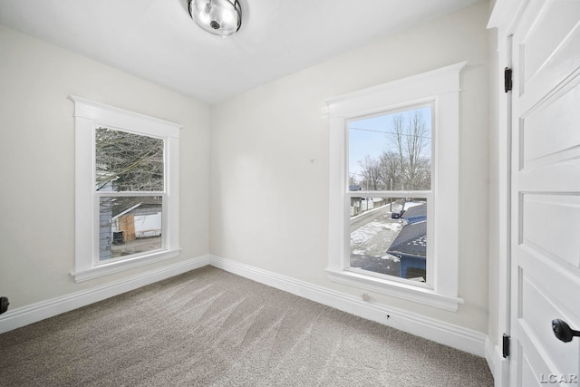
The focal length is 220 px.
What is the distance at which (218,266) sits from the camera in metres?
3.32

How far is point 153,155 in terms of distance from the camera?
289cm

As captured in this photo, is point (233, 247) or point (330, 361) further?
point (233, 247)

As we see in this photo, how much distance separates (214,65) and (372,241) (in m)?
2.53

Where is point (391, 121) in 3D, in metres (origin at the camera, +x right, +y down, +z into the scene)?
(0.93, -0.65, 1.99)

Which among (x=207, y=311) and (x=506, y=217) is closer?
(x=506, y=217)

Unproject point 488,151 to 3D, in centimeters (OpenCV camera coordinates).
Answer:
(142, -30, 155)

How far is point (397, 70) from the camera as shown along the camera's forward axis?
1917mm

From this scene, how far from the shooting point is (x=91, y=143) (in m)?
2.30

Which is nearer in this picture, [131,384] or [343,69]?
[131,384]

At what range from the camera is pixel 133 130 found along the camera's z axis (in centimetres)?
262

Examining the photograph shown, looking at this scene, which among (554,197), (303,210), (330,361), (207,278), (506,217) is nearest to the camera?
(554,197)

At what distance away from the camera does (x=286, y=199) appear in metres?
2.60

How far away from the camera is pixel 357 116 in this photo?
2.12 meters

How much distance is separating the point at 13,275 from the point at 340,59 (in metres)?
3.60

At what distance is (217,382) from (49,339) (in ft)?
4.97

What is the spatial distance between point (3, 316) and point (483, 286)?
3812 millimetres

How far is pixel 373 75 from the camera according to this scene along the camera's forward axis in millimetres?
2029

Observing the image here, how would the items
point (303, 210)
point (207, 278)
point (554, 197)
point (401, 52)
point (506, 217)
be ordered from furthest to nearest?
point (207, 278)
point (303, 210)
point (401, 52)
point (506, 217)
point (554, 197)

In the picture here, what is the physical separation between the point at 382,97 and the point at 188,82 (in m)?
2.35

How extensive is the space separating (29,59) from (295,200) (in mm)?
2786

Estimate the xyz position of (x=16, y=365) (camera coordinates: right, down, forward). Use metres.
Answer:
(-1.86, 1.17, 1.48)

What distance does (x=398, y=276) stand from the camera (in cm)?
199
